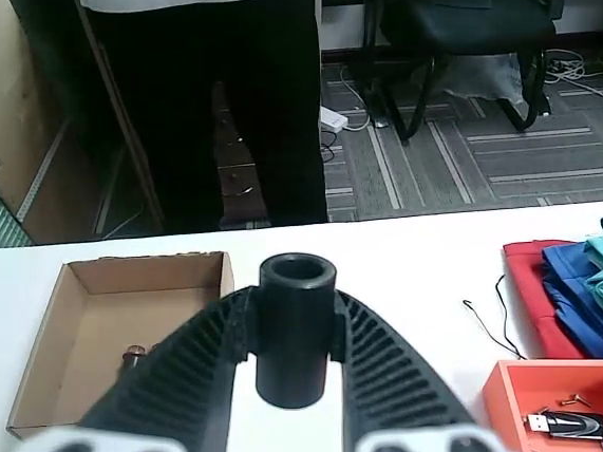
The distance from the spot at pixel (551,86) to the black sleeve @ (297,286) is 2.03 metres.
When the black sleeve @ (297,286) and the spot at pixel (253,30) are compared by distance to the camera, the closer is the black sleeve @ (297,286).
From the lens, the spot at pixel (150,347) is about 0.43 metres away.
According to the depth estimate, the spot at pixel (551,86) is 1.83 metres from the camera.
